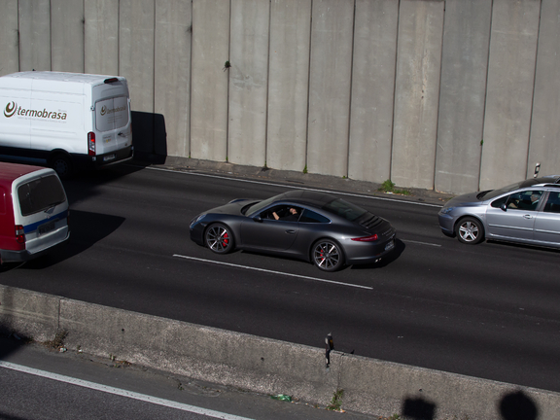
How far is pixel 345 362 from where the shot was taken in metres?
7.19

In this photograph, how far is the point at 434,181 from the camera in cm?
1963

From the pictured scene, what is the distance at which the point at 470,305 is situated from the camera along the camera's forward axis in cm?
1047

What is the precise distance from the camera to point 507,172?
18872 millimetres

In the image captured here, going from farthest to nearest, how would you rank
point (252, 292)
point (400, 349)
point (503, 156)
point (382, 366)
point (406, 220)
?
1. point (503, 156)
2. point (406, 220)
3. point (252, 292)
4. point (400, 349)
5. point (382, 366)

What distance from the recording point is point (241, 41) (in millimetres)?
20903

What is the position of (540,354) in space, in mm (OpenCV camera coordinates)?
(3729, 2070, 8806)

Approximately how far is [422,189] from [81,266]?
11688 mm

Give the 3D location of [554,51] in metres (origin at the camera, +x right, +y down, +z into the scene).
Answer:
(8.04, -4.65, 17.96)

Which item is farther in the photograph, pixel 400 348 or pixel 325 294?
pixel 325 294

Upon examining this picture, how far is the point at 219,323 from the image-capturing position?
372 inches

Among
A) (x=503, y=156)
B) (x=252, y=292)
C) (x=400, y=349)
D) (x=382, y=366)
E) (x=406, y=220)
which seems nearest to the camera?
(x=382, y=366)

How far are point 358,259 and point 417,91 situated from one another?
951cm

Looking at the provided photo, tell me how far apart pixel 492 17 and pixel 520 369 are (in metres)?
13.2

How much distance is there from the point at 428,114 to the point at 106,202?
33.1 ft

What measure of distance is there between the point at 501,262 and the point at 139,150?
14142 mm

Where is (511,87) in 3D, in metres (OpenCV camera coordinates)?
(6.97, -3.70, 18.48)

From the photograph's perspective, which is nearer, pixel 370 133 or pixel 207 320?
pixel 207 320

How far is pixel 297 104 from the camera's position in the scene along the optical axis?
20586 millimetres

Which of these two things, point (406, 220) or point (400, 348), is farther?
point (406, 220)

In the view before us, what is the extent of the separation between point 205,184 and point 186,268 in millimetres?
7105

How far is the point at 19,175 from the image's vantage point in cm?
1081

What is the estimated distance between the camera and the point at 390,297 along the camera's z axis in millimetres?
10731
